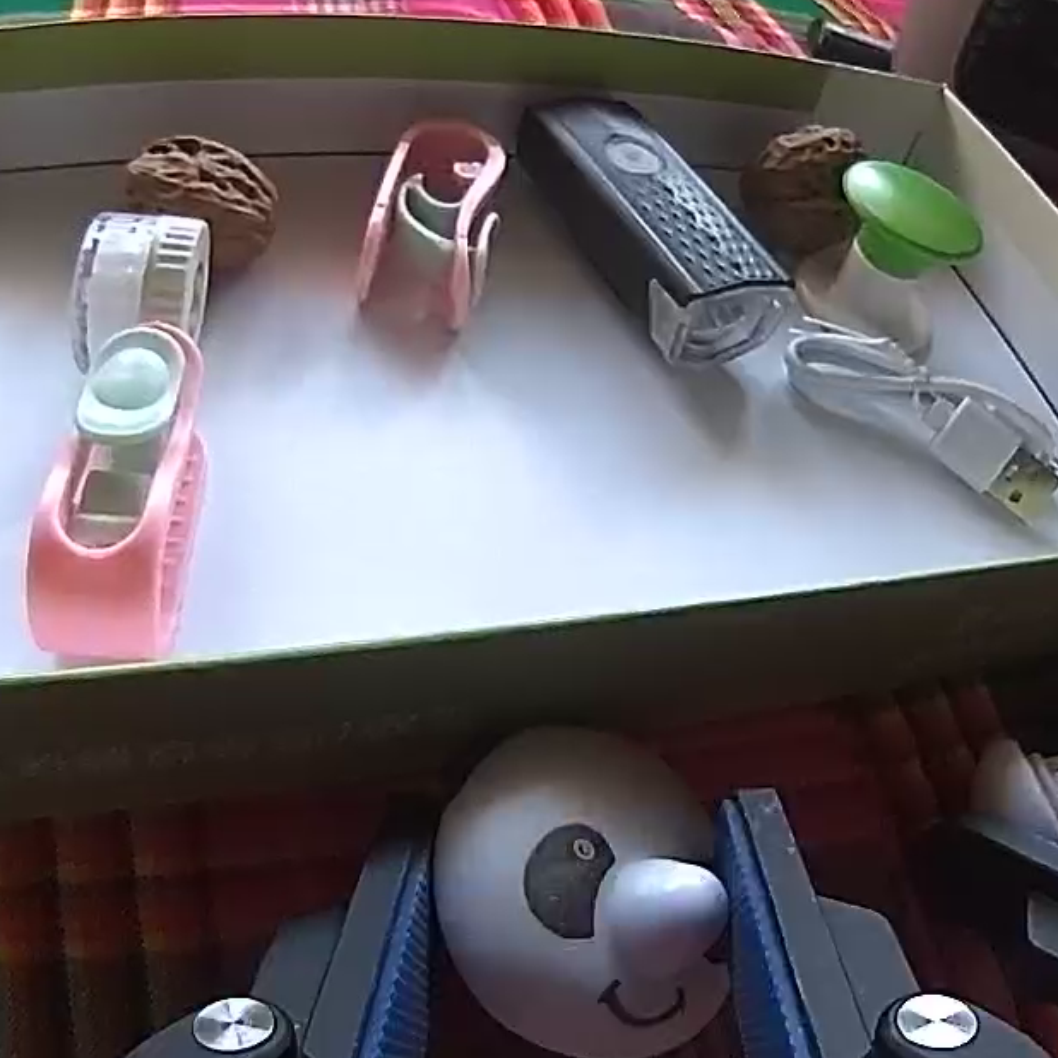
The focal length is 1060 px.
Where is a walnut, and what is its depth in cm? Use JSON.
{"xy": [211, 180], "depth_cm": 16.6}
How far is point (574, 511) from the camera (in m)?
0.173
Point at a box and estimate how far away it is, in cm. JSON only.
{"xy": [476, 536], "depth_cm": 16.4}
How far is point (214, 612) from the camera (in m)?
0.144
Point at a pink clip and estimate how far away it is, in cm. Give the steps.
Position in the image: (428, 219)
Opposite edges: (371, 204), (491, 234)
Size in the image = √((491 - 371)² + (234 - 204)²) = 124 px
Real size ≈ 2.3 cm
Depth = focal length × real size / size in the image = 1060 × 2.3 / 124 = 19.7 cm
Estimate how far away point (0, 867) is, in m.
0.115
